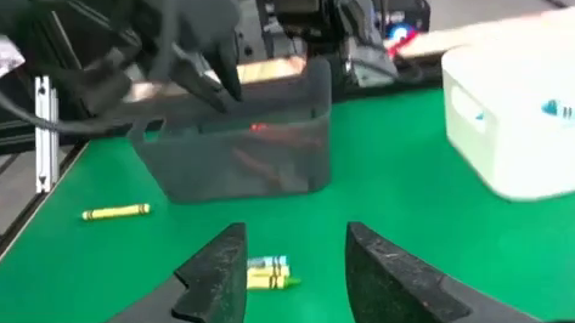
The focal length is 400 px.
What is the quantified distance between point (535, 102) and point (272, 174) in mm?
290

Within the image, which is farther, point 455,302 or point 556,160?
point 556,160

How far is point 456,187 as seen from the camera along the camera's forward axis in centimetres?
36.0

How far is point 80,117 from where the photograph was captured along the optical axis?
0.546 m

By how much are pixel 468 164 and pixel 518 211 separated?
0.231 feet

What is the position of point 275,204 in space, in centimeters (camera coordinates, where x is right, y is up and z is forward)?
(-1.2, -4.2, 38.4)

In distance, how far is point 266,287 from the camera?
0.301m

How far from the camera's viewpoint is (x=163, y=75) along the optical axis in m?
0.299

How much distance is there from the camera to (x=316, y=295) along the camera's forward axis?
0.955ft

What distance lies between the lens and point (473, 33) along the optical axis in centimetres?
61.4

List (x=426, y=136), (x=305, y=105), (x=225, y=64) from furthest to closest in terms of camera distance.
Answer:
(x=305, y=105) > (x=426, y=136) > (x=225, y=64)

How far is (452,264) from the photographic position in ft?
0.968

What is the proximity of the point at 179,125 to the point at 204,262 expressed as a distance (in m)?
0.412

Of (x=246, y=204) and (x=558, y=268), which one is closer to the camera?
(x=558, y=268)

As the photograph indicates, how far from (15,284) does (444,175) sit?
41.7 centimetres

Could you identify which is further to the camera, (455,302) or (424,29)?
(424,29)

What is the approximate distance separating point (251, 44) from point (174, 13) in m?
2.745

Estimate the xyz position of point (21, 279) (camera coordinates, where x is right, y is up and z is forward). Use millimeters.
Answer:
(-254, -113, 357)

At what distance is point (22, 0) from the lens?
0.221 metres

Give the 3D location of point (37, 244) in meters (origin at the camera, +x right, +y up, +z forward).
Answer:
(-0.263, -0.087, 0.395)

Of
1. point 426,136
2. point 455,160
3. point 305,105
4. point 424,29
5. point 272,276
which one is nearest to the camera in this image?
point 272,276

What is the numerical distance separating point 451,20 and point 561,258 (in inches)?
109.04

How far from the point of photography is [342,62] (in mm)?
508
